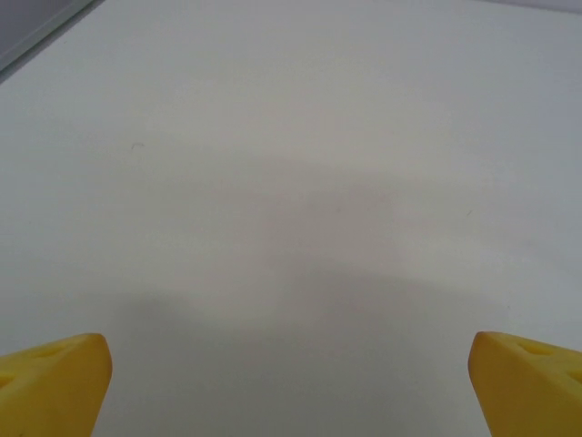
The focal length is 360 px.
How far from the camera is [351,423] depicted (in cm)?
12.5

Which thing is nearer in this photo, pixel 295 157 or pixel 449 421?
pixel 449 421

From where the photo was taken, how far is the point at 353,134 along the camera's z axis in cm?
22.2

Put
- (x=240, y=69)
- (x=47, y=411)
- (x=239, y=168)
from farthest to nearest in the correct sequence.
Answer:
(x=240, y=69) > (x=239, y=168) > (x=47, y=411)

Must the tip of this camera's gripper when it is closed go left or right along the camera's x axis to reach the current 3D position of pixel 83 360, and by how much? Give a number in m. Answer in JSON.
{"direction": "left", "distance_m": 0.050}

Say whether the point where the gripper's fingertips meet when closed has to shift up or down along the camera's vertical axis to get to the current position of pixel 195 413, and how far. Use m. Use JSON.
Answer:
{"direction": "down", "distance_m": 0.034}

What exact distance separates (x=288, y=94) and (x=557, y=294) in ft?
0.625

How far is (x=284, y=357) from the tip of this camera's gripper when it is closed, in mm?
48

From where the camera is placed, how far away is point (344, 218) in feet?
0.594

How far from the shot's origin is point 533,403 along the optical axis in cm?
7.2

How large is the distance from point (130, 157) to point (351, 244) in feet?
0.428

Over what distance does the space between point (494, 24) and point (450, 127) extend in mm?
175

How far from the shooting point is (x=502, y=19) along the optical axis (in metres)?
0.332

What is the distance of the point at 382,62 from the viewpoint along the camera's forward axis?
27.6cm

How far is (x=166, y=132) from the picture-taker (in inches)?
8.42

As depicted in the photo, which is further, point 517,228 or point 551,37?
point 551,37

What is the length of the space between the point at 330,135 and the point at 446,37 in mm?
175

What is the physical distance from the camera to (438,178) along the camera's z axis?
202 millimetres

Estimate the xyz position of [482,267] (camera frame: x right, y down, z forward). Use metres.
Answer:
(0.092, 0.023, 0.168)

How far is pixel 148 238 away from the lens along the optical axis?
6.58 inches

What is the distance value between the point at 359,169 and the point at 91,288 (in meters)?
0.146

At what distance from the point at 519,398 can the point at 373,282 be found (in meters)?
0.085

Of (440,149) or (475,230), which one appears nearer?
(475,230)

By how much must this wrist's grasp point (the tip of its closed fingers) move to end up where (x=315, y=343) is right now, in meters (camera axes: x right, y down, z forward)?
(0.009, 0.015, 0.048)

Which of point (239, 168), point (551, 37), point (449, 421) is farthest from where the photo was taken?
point (551, 37)

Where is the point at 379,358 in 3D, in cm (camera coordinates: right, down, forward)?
(3.6, 5.5, 13.9)

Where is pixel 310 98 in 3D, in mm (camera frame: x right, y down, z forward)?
(16, -81, 242)
